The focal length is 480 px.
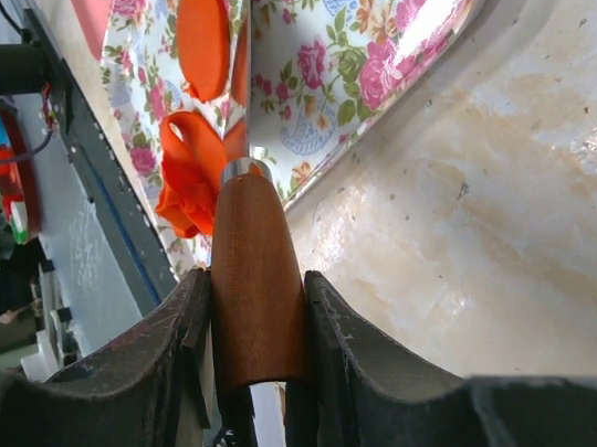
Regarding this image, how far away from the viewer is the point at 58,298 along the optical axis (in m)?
0.963

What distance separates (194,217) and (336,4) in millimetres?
166

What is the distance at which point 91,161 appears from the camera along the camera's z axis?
0.533 metres

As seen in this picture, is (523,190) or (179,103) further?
(179,103)

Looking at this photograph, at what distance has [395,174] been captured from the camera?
0.610ft

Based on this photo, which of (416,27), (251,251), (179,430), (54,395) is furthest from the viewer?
(416,27)

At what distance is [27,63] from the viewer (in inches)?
22.39

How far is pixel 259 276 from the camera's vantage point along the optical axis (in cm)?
12.3

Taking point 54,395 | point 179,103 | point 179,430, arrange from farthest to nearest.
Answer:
point 179,103 → point 179,430 → point 54,395

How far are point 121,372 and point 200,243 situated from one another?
272mm

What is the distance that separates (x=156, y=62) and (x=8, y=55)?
34.7cm

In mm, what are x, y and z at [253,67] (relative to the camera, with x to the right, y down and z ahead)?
(-23, -78, 238)

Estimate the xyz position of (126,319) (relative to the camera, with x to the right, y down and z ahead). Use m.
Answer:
(-0.203, 0.113, 0.554)

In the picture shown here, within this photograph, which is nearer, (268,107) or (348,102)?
(348,102)

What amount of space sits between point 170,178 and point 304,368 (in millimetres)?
218

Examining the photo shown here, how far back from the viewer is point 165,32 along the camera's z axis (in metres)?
0.310

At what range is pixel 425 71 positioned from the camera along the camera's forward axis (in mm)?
162

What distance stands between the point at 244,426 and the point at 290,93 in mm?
156

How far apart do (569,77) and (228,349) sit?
0.374ft

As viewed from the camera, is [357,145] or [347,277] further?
[347,277]

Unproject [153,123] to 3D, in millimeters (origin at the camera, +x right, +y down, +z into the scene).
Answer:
(-113, -78, 365)

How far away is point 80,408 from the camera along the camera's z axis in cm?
4.5

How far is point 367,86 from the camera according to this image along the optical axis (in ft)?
0.607
